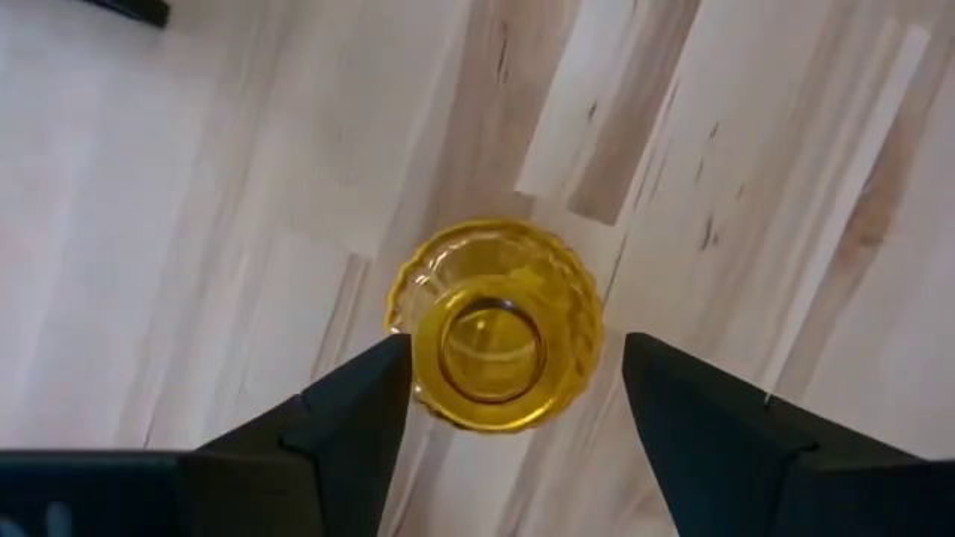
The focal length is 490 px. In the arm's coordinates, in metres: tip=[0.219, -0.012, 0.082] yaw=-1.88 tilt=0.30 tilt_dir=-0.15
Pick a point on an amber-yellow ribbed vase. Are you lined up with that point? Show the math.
Amber-yellow ribbed vase: at (496, 324)
Where the gripper would land: (524, 354)
Gap right in the image ~ -0.006 m
Gap up in the image ~ 0.006 m
Image right, in the arm's axes = (cos(yaw), sin(yaw)) = (cos(-1.88), sin(-1.88)) = (-0.304, -0.953)
Image up, in the arm's axes = (-sin(yaw), cos(yaw)) = (0.953, -0.304)
Move = gap right * image right + gap up * image up = -0.006 * (-0.304, -0.953) + 0.006 * (0.953, -0.304) = (0.008, 0.004) m
New position = tip + move = (0.219, -0.012) + (0.008, 0.004) = (0.227, -0.008) m
Distance to move = sqrt(0.008**2 + 0.004**2) = 0.009 m
Lined up (within 0.02 m)? 0.009 < 0.02, so yes
